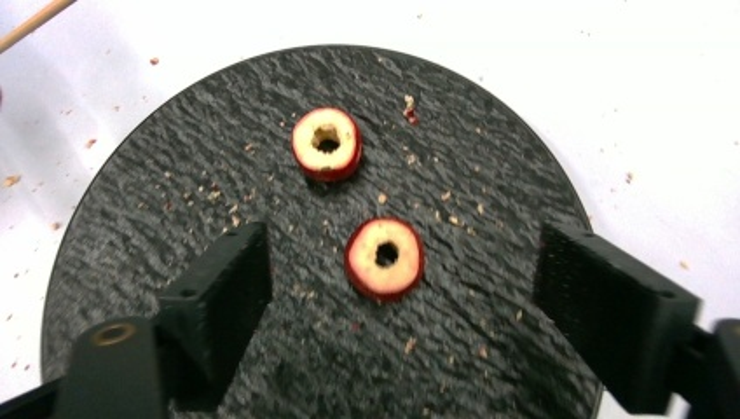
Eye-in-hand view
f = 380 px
What's the depth to the plate seen at (x=217, y=191)? In cm, please. Number only. Answer: 16.7
Which is at less depth: the spot at pixel (x=442, y=184) or the spot at pixel (x=609, y=264)? Answer: spot at pixel (x=609, y=264)
How far do you reckon the spot at pixel (x=219, y=369) is from the plate seen at (x=217, y=191)? In cm, please. Number only. Answer: 11.2
Between the spot at pixel (x=285, y=100) and the spot at pixel (x=219, y=369), which is nearer the lens? Answer: spot at pixel (x=219, y=369)
